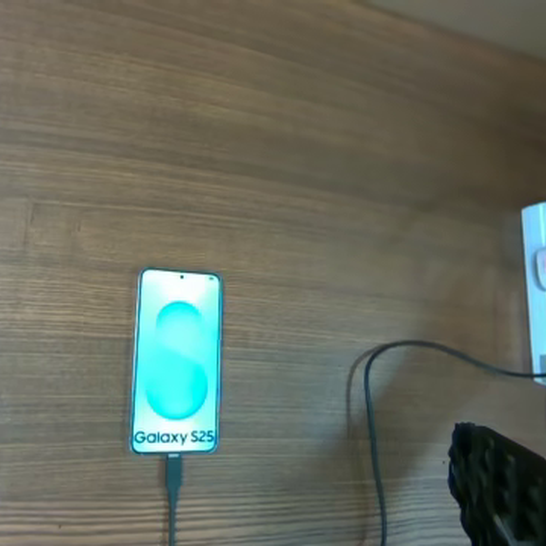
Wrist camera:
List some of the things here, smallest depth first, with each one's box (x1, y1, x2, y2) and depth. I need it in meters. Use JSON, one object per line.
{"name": "black charging cable", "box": [165, 453, 182, 546], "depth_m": 0.388}
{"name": "smartphone", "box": [130, 268, 223, 453], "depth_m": 0.404}

